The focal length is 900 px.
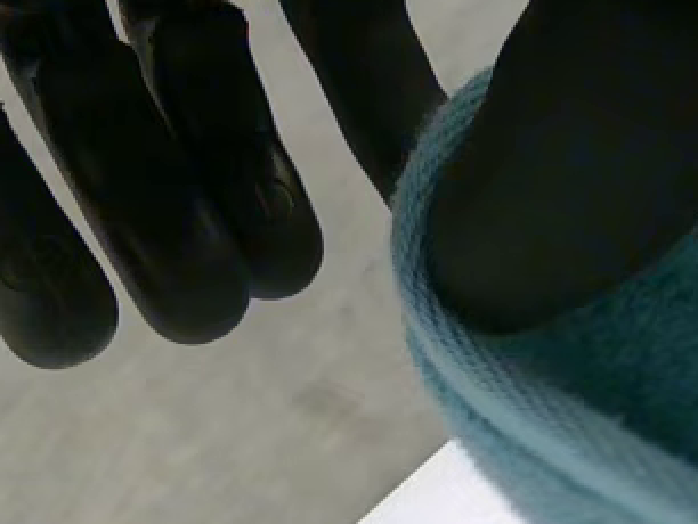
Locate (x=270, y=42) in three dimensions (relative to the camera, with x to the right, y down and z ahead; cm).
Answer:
(-6.8, -18.4, 77.5)

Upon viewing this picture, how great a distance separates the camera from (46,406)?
67.8cm

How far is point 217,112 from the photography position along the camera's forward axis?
13.8 centimetres

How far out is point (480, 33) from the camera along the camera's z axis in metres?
0.855

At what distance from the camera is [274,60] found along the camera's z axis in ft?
2.544

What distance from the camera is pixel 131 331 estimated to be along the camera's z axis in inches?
27.93

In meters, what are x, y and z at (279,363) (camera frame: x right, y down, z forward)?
(-0.059, 0.087, 0.753)

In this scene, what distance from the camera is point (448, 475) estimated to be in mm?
736

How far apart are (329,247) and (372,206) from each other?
5.5 cm

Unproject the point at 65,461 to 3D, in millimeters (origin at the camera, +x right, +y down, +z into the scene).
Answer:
(-223, 157, 679)

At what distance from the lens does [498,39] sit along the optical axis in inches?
34.02

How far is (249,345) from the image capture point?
0.745 meters

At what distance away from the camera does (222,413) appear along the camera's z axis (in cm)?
73.0
